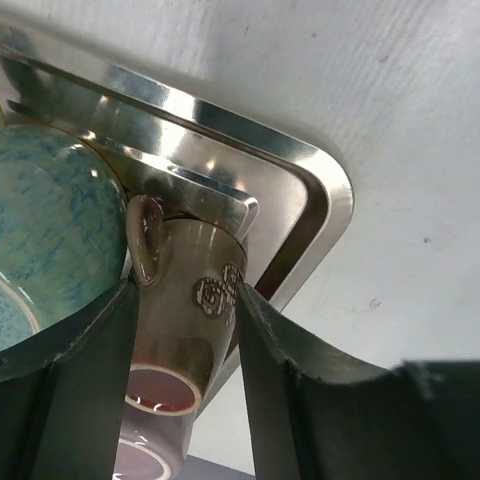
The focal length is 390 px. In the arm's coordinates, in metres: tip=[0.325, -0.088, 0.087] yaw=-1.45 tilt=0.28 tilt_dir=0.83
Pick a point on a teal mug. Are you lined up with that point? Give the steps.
Teal mug: pixel (3, 239)
Going straight down, the gripper lands at: (216, 192)
Error right in the image ≈ -0.065 m
Error up in the image ≈ 0.020 m, after correcting for the viewing angle (in raw pixels, the point is below the landing spot)
Image right, in the arm's axes = (cos(yaw), sin(yaw)) = (cos(-1.45), sin(-1.45)) = (0.121, -0.993)
Image up, in the arm's axes = (-sin(yaw), cos(yaw)) = (0.993, 0.121)
Move = error right · image right + error up · image up = -0.065 · (0.121, -0.993) + 0.020 · (0.993, 0.121) = (0.012, 0.067) m
New position = tip + move = (0.325, -0.088) + (0.012, 0.067) = (0.337, -0.021) m
Length of the move = √(0.012² + 0.067²) = 0.068 m
Lined up (within 0.02 m)? 0.068 ≥ 0.02, so no
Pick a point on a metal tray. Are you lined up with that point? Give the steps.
Metal tray: pixel (221, 167)
Going straight down, the gripper lands at: (216, 192)
Error right in the image ≈ 0.002 m
Error up in the image ≈ 0.015 m
Image right, in the arm's axes = (cos(yaw), sin(yaw)) = (cos(-1.45), sin(-1.45)) = (0.121, -0.993)
Image up, in the arm's axes = (-sin(yaw), cos(yaw)) = (0.993, 0.121)
Move = error right · image right + error up · image up = 0.002 · (0.121, -0.993) + 0.015 · (0.993, 0.121) = (0.015, 0.000) m
New position = tip + move = (0.325, -0.088) + (0.015, 0.000) = (0.340, -0.088) m
Length of the move = √(0.015² + 0.000²) = 0.015 m
Lined up (within 0.02 m)? 0.015 < 0.02, so yes
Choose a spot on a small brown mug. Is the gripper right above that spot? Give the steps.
Small brown mug: pixel (190, 265)
Going straight down, the gripper lands at: (216, 192)
Error right in the image ≈ -0.007 m
Error up in the image ≈ -0.020 m
Image right, in the arm's axes = (cos(yaw), sin(yaw)) = (cos(-1.45), sin(-1.45)) = (0.121, -0.993)
Image up, in the arm's axes = (-sin(yaw), cos(yaw)) = (0.993, 0.121)
Move = error right · image right + error up · image up = -0.007 · (0.121, -0.993) + (-0.020) · (0.993, 0.121) = (-0.021, 0.005) m
New position = tip + move = (0.325, -0.088) + (-0.021, 0.005) = (0.304, -0.083) m
Length of the move = √((-0.021)² + 0.005²) = 0.022 m
Lined up (within 0.02 m)? 0.022 ≥ 0.02, so no
